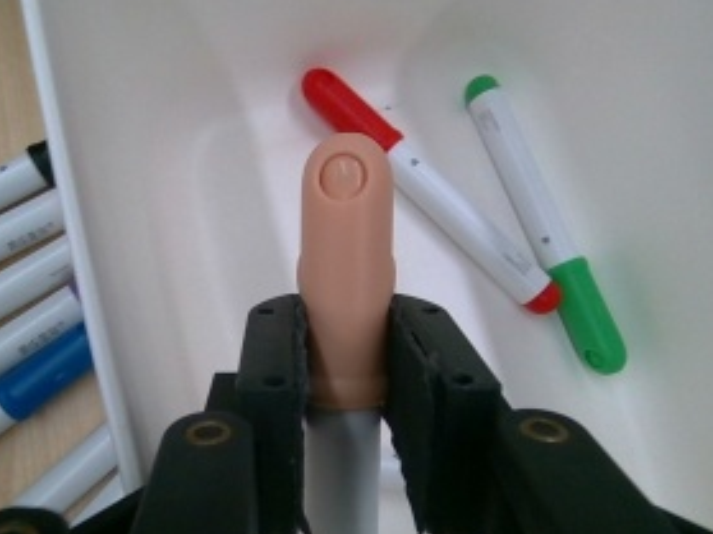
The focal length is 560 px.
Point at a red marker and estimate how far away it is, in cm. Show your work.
Position in the image: (422, 187)
Edges: (305, 72), (554, 308)
Span in the image = √((554 − 305)² + (308 − 72)²) = 343 px
True span ≈ 13.4 cm
Depth = focal length × true span / span in the image = 560 × 13.4 / 343 = 21.9 cm
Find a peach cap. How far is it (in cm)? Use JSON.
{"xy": [346, 213], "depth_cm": 9.8}
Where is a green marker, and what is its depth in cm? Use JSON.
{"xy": [537, 213], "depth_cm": 22.3}
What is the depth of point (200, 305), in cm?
21.8
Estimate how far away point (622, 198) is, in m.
0.21
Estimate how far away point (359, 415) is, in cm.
9.7
